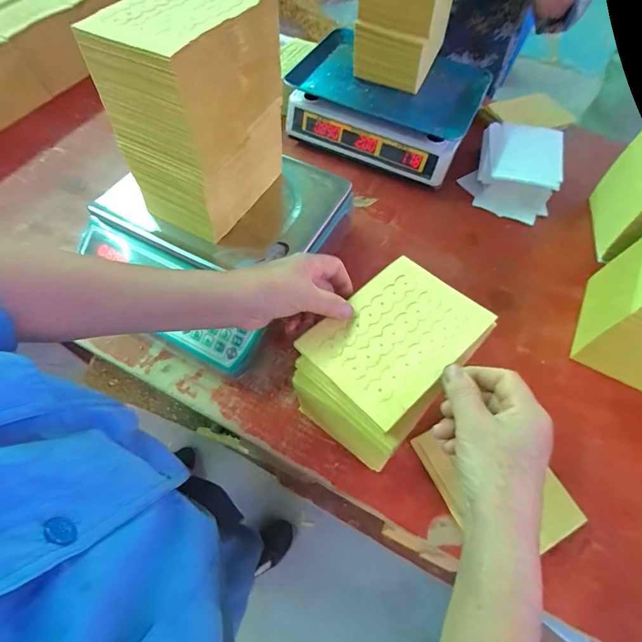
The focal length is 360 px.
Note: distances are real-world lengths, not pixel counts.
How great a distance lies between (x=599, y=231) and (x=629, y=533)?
487 millimetres

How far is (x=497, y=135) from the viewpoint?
26.07 inches

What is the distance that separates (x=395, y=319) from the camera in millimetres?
355

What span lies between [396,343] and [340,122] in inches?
19.04

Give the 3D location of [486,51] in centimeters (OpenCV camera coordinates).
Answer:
(39.6, -64.4, 85.6)

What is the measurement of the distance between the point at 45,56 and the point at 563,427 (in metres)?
1.075

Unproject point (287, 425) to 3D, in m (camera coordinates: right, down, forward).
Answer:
(-0.042, 0.131, 0.448)

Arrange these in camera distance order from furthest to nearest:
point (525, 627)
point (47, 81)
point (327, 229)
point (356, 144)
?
point (47, 81) > point (356, 144) > point (327, 229) > point (525, 627)

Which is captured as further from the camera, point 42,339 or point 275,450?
point 275,450

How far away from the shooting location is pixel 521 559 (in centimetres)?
21.2

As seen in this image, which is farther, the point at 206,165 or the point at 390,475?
the point at 390,475

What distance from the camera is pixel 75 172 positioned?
0.648 m

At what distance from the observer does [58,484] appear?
20.2 cm

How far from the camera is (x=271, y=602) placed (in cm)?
100.3

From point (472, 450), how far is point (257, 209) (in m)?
0.415

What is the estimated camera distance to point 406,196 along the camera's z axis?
0.659 metres

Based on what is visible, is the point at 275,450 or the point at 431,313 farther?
the point at 275,450

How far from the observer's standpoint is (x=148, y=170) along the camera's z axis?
0.407 m

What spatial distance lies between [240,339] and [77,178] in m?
0.471

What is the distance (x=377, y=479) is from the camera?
16.61 inches

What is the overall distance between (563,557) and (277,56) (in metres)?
0.639

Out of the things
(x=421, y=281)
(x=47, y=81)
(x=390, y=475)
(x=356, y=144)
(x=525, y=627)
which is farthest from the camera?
(x=47, y=81)

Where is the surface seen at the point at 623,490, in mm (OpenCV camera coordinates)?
(360, 201, 425)
